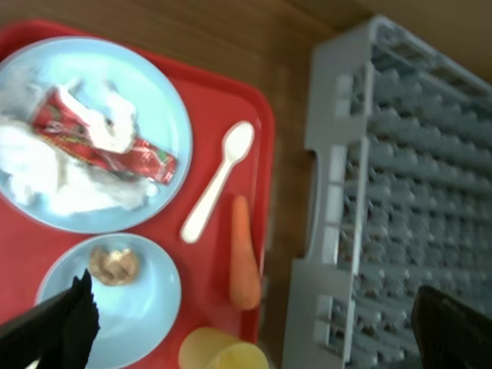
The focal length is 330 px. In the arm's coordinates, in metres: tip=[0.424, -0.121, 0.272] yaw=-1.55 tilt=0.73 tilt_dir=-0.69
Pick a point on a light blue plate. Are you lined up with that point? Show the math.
Light blue plate: pixel (66, 57)
Going straight down, the gripper lands at: (118, 238)
Offset right in the image ~ -0.050 m
Offset up in the image ~ 0.170 m
Image right, in the arm's axes = (cos(yaw), sin(yaw)) = (cos(-1.55), sin(-1.55)) = (0.021, -1.000)
Image up, in the arm's axes = (-sin(yaw), cos(yaw)) = (1.000, 0.021)
Move = offset right * image right + offset up * image up = -0.050 * (0.021, -1.000) + 0.170 * (1.000, 0.021) = (0.169, 0.054) m
Goal = tip + move = (0.424, -0.121) + (0.169, 0.054) = (0.593, -0.067) m
Distance to move = sqrt(0.169**2 + 0.054**2) = 0.177 m
Lined up (within 0.02 m)? 0.177 >= 0.02, so no
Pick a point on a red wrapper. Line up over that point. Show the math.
Red wrapper: pixel (59, 126)
Going straight down, the gripper lands at: (118, 238)
Offset right in the image ~ -0.052 m
Offset up in the image ~ 0.100 m
Image right, in the arm's axes = (cos(yaw), sin(yaw)) = (cos(-1.55), sin(-1.55)) = (0.021, -1.000)
Image up, in the arm's axes = (-sin(yaw), cos(yaw)) = (1.000, 0.021)
Move = offset right * image right + offset up * image up = -0.052 * (0.021, -1.000) + 0.100 * (1.000, 0.021) = (0.099, 0.054) m
Goal = tip + move = (0.424, -0.121) + (0.099, 0.054) = (0.523, -0.067) m
Distance to move = sqrt(0.099**2 + 0.054**2) = 0.113 m
Lined up before moving (within 0.02 m)? 0.113 >= 0.02, so no
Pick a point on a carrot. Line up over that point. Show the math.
Carrot: pixel (244, 278)
Going straight down, the gripper lands at: (118, 238)
Offset right in the image ~ 0.139 m
Offset up in the image ~ -0.050 m
Image right, in the arm's axes = (cos(yaw), sin(yaw)) = (cos(-1.55), sin(-1.55)) = (0.021, -1.000)
Image up, in the arm's axes = (-sin(yaw), cos(yaw)) = (1.000, 0.021)
Move = offset right * image right + offset up * image up = 0.139 * (0.021, -1.000) + (-0.050) * (1.000, 0.021) = (-0.047, -0.140) m
Goal = tip + move = (0.424, -0.121) + (-0.047, -0.140) = (0.377, -0.261) m
Distance to move = sqrt((-0.047)**2 + (-0.140)**2) = 0.148 m
Lined up before moving (within 0.02 m)? 0.148 >= 0.02, so no
